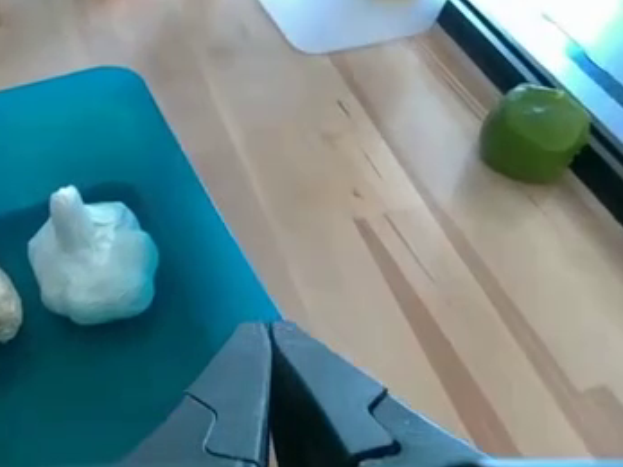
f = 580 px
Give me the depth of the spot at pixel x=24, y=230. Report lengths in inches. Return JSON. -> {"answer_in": 10.7}
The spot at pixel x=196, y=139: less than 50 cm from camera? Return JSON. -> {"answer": true}
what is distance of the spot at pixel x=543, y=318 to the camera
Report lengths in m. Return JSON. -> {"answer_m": 0.293}
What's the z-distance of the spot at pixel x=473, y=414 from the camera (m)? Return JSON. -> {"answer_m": 0.256}
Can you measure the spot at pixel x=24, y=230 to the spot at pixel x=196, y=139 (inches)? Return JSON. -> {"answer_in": 4.4}
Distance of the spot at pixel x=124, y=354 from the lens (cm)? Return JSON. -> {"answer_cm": 24.3}
